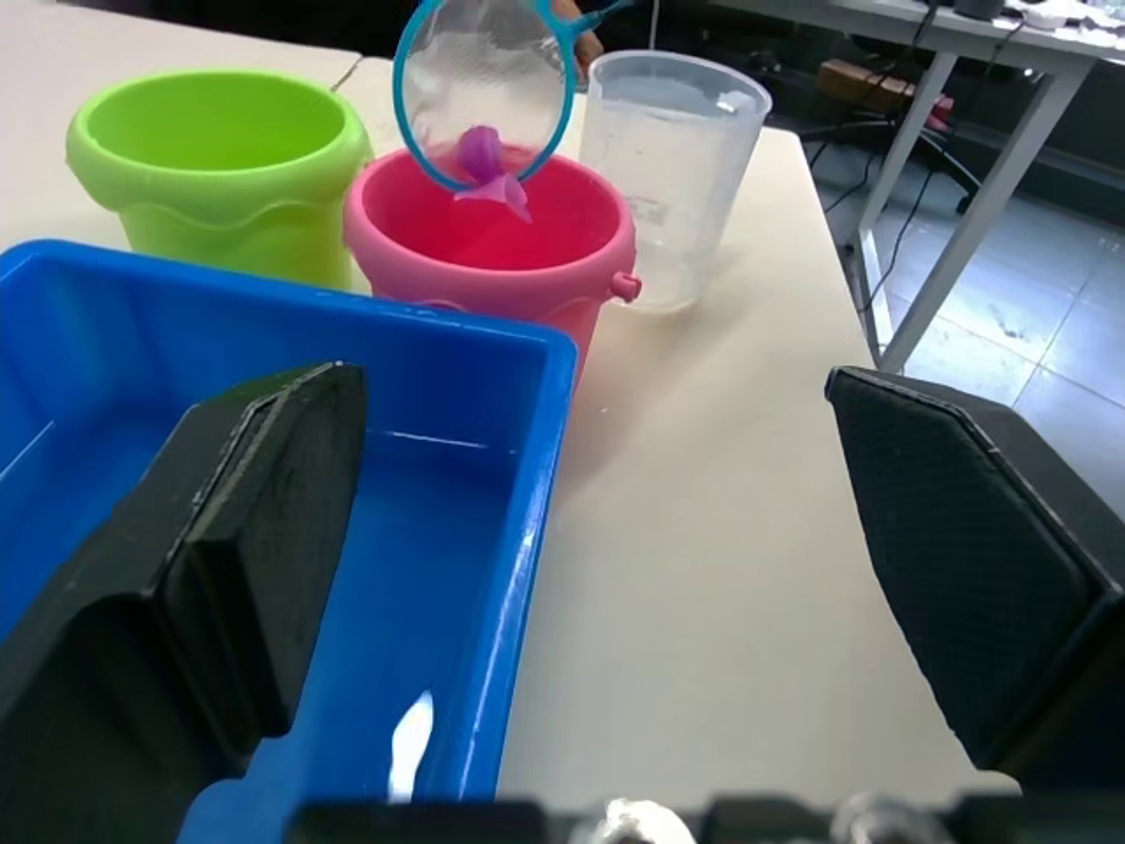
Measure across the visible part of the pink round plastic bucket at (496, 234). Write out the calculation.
Physical span ~ 11.2 cm
Endpoints: (352, 188), (636, 280)
Span in the image = sqrt((636 - 352)**2 + (280 - 188)**2) = 299 px
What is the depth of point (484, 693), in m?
0.144
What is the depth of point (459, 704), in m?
0.144
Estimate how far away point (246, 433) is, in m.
0.067
